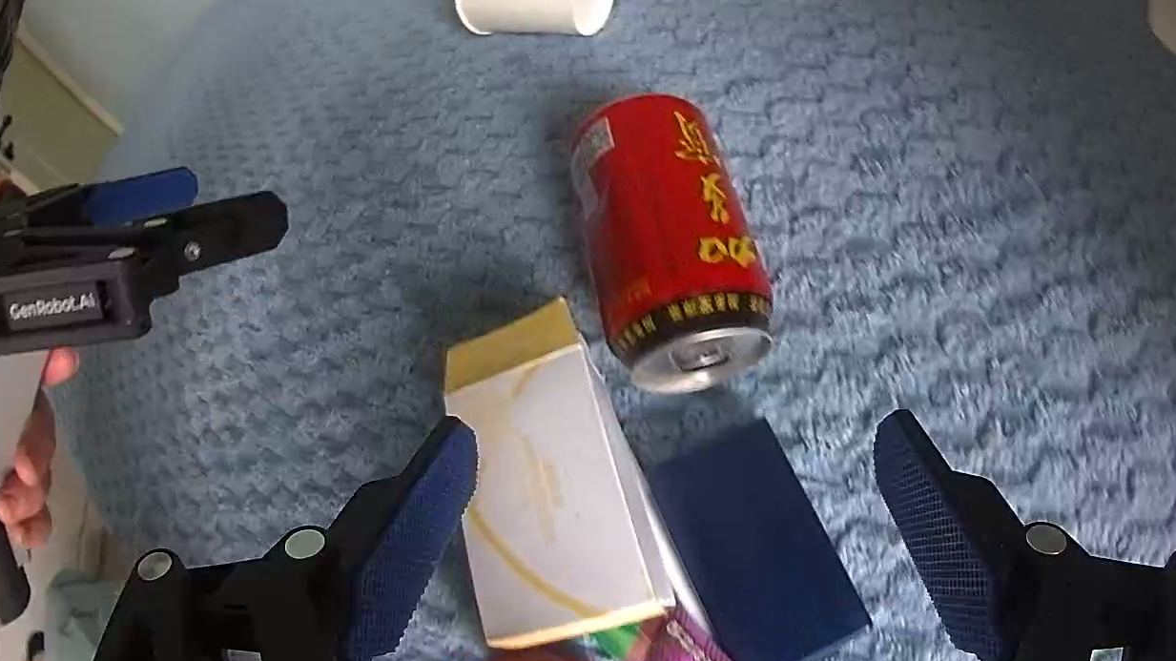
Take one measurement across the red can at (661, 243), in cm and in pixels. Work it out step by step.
Physical size ~ 6.3 cm
Edges: (587, 263), (748, 222)
Size in the image = sqrt((748 - 587)**2 + (263 - 222)**2) = 166 px
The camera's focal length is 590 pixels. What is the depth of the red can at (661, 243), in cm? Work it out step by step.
Distance from the camera = focal length * physical size / size in the image = 590 * 6.3 / 166 = 22.4 cm
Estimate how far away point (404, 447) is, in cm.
26.4
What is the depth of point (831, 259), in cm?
26.0
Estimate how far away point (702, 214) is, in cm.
21.3
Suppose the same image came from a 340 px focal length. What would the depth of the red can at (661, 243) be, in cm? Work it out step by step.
Distance from the camera = focal length * physical size / size in the image = 340 * 6.3 / 166 = 12.9 cm
